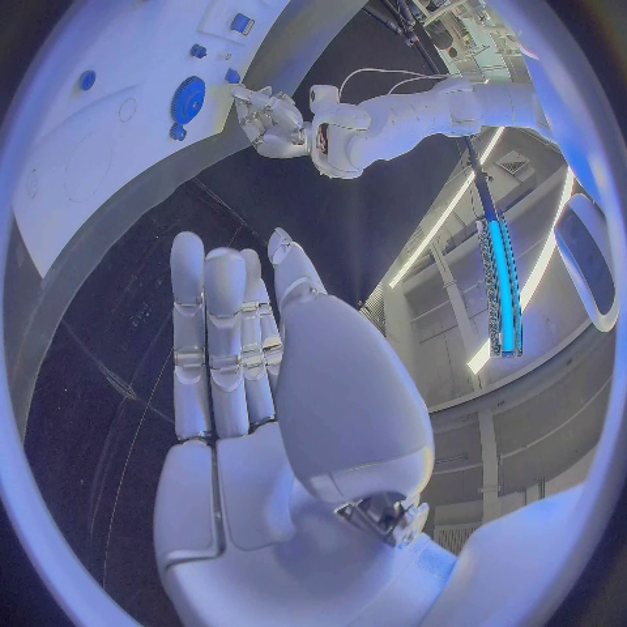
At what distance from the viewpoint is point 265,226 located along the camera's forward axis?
106.4cm

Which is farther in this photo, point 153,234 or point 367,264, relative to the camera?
point 367,264

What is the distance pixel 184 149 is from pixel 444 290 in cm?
323.9

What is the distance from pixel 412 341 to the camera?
252.9 centimetres

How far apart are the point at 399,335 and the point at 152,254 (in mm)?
2677

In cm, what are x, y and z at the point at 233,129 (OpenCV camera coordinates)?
(-19.2, -37.9, 33.7)

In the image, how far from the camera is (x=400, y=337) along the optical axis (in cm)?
229.6

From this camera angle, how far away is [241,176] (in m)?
0.873

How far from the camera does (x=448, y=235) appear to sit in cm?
255.2

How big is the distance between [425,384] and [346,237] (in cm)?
218.8

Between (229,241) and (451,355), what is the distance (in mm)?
2899

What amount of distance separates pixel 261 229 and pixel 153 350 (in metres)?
0.831

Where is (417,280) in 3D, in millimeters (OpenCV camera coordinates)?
(1983, -478, 2817)

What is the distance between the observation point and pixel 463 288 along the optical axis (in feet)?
6.520

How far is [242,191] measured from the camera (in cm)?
91.9

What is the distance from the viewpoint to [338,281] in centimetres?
137.5

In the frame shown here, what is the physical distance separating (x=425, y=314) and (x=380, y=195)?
213.1cm

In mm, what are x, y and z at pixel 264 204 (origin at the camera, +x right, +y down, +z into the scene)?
(-265, -534, 987)

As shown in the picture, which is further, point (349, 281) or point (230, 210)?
point (349, 281)

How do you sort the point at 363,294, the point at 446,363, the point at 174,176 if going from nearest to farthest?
the point at 174,176, the point at 363,294, the point at 446,363

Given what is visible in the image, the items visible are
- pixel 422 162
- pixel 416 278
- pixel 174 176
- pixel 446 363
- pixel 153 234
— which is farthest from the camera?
pixel 416 278

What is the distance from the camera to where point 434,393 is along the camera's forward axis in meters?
2.035

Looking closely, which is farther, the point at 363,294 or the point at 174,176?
the point at 363,294
